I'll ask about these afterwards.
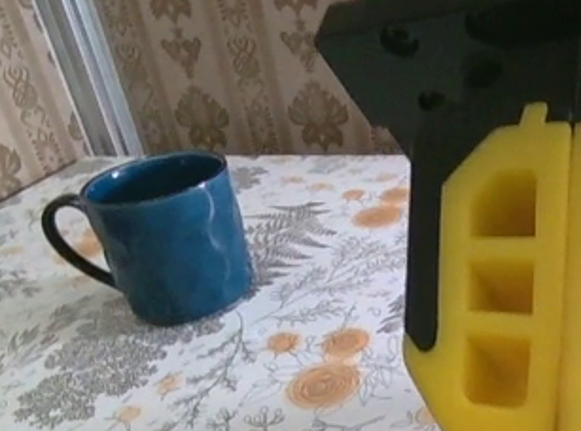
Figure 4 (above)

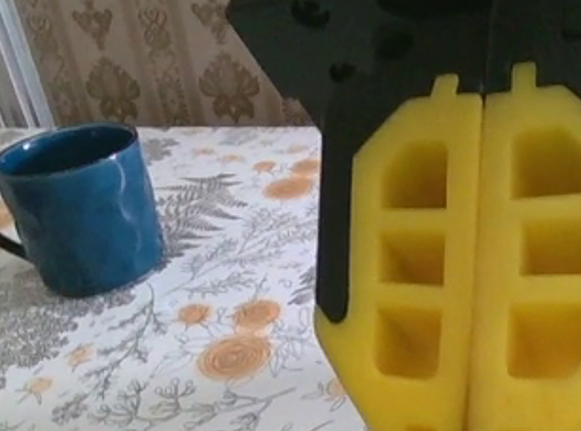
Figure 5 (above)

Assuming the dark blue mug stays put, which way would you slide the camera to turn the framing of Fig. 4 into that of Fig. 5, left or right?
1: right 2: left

1

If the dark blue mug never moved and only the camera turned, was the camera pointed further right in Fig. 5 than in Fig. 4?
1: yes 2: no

1

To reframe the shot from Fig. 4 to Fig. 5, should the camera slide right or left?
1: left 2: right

2

